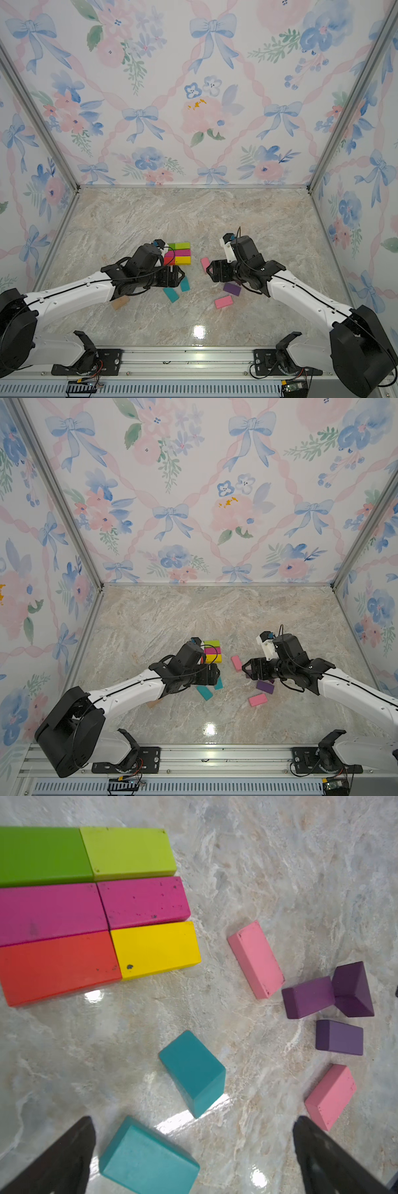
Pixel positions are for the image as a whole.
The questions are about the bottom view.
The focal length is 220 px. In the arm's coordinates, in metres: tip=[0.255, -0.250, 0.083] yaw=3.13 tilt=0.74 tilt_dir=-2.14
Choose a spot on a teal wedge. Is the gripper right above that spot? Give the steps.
Teal wedge: pixel (192, 1072)
Going straight down, the gripper lands at: (152, 1087)
Error right in the picture ≈ 0.023 m
Error up in the picture ≈ 0.011 m
Picture right, in the arm's axes = (cos(yaw), sin(yaw)) = (cos(3.13), sin(3.13)) = (-1.000, 0.012)
Picture up, in the arm's axes = (-sin(yaw), cos(yaw)) = (-0.012, -1.000)
Move = error right × picture right + error up × picture up = 0.023 × (-1.000, 0.012) + 0.011 × (-0.012, -1.000) = (-0.023, -0.011) m
Goal = tip + move = (0.255, -0.250) + (-0.023, -0.011) = (0.232, -0.261) m
Length of the move = √((-0.023)² + (-0.011)²) = 0.025 m
Lined up (within 0.02 m)? 0.025 ≥ 0.02, so no
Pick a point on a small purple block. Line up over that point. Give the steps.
Small purple block: pixel (337, 1037)
Going straight down, the gripper lands at: (152, 1087)
Error right in the picture ≈ 0.191 m
Error up in the picture ≈ 0.031 m
Picture right, in the arm's axes = (cos(yaw), sin(yaw)) = (cos(3.13), sin(3.13)) = (-1.000, 0.012)
Picture up, in the arm's axes = (-sin(yaw), cos(yaw)) = (-0.012, -1.000)
Move = error right × picture right + error up × picture up = 0.191 × (-1.000, 0.012) + 0.031 × (-0.012, -1.000) = (-0.191, -0.029) m
Goal = tip + move = (0.255, -0.250) + (-0.191, -0.029) = (0.064, -0.279) m
Length of the move = √((-0.191)² + (-0.029)²) = 0.193 m
Already lined up (within 0.02 m)? 0.193 ≥ 0.02, so no
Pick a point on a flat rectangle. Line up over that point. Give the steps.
Flat rectangle: pixel (88, 910)
Going straight down, the gripper lands at: (152, 1087)
Error right in the picture ≈ -0.047 m
Error up in the picture ≈ 0.106 m
Picture right, in the arm's axes = (cos(yaw), sin(yaw)) = (cos(3.13), sin(3.13)) = (-1.000, 0.012)
Picture up, in the arm's axes = (-sin(yaw), cos(yaw)) = (-0.012, -1.000)
Move = error right × picture right + error up × picture up = -0.047 × (-1.000, 0.012) + 0.106 × (-0.012, -1.000) = (0.046, -0.107) m
Goal = tip + move = (0.255, -0.250) + (0.046, -0.107) = (0.301, -0.357) m
Length of the move = √(0.046² + (-0.107)²) = 0.116 m
Already lined up (within 0.02 m)? 0.116 ≥ 0.02, so no
